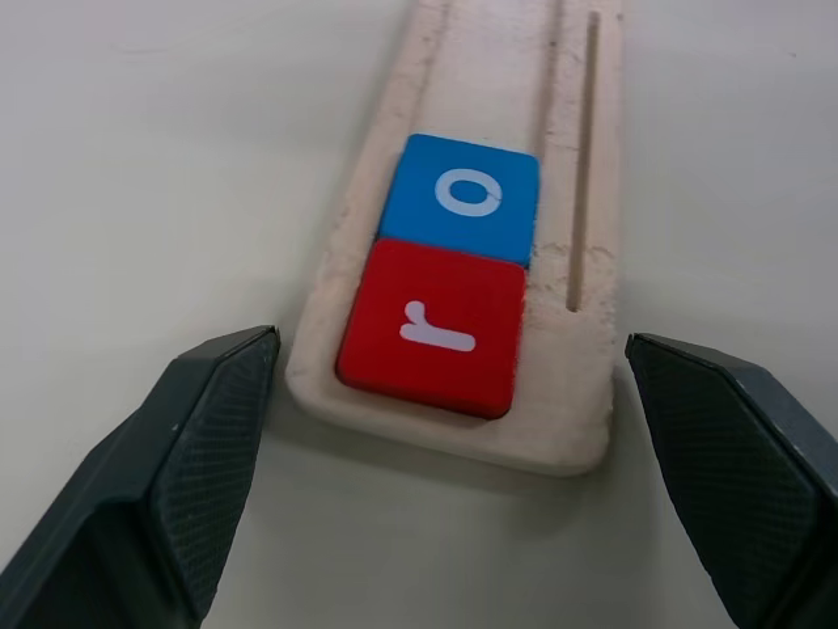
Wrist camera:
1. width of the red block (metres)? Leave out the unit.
0.029
